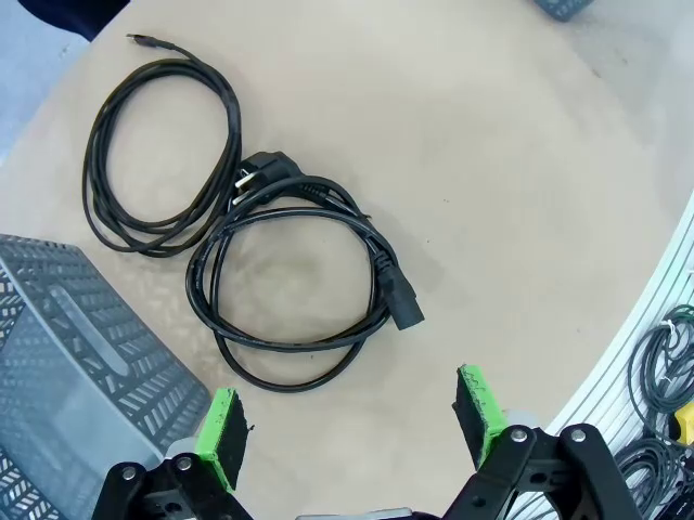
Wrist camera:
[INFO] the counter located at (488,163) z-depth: 12.3 inches.
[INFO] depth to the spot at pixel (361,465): 12.5 inches.
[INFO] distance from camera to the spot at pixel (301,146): 11.9 inches.
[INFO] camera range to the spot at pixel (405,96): 12.0 inches.
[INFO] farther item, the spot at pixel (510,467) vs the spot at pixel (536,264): The spot at pixel (536,264).
